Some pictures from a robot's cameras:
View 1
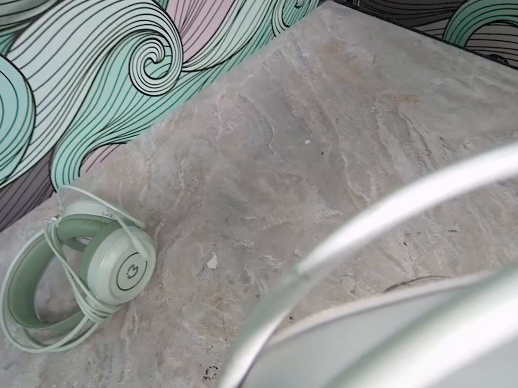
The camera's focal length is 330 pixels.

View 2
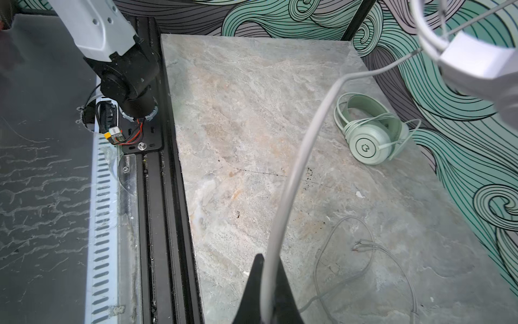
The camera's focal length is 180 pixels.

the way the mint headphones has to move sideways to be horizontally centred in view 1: right.
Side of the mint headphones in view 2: right.
